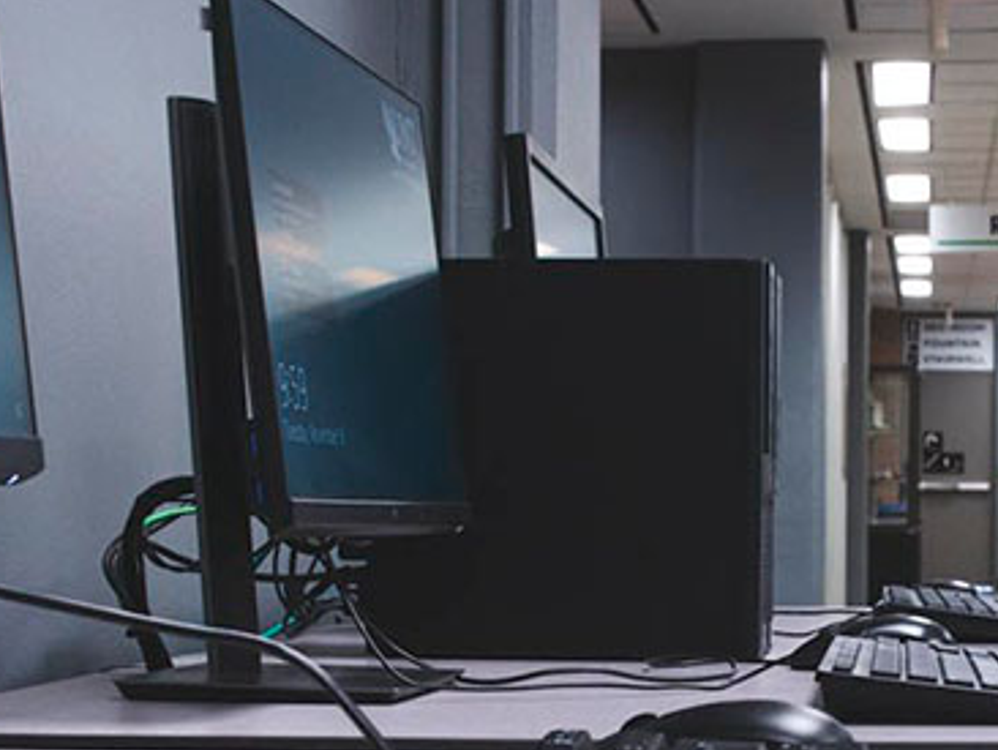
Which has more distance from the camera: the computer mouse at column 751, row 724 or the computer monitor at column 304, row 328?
It would be the computer monitor.

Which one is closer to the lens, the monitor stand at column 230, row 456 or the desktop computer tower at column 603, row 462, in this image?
The monitor stand is in front.

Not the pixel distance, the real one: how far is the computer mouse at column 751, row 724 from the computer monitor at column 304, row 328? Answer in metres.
Estimated: 0.39 metres.

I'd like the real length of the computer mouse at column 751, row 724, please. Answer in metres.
I'd put the computer mouse at column 751, row 724 at 0.10 metres.

